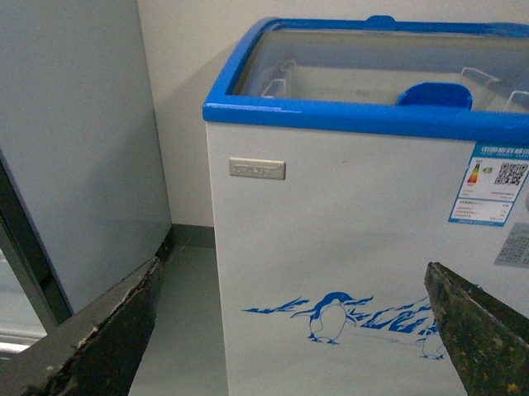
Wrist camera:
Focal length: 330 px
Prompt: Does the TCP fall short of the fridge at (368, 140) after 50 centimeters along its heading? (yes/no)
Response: No.

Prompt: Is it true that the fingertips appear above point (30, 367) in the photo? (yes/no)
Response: Yes.

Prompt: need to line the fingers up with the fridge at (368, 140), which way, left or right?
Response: The answer is right.

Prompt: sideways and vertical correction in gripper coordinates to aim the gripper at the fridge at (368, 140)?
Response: The gripper should go 10.6 centimeters to the right and 5.2 centimeters down.

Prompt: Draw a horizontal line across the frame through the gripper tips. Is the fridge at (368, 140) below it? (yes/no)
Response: No.

